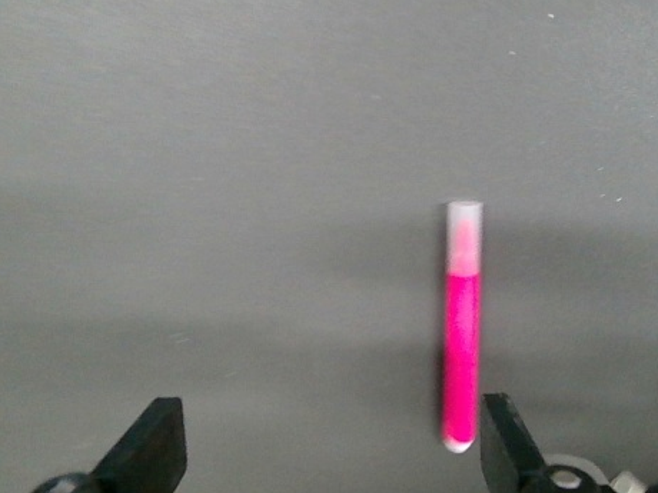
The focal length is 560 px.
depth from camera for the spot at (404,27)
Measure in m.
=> Approximately 0.254m.
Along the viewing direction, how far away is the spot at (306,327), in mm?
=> The spot at (306,327) sits about 291mm away.
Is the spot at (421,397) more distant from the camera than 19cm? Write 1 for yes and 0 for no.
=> 1
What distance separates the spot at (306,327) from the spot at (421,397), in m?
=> Estimated: 0.073m.
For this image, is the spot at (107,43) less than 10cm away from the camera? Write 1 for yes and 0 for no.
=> 0
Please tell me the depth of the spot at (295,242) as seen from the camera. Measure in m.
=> Estimated at 0.280m.
